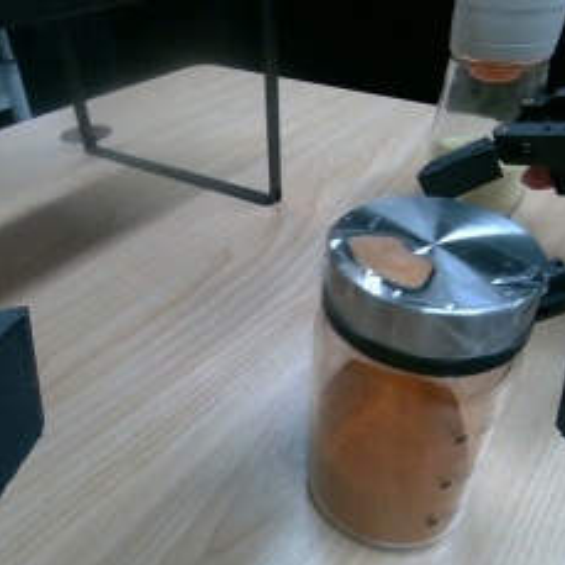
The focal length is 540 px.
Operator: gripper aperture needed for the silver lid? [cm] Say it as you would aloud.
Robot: five centimetres
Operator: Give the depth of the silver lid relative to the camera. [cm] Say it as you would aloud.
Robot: thirteen centimetres
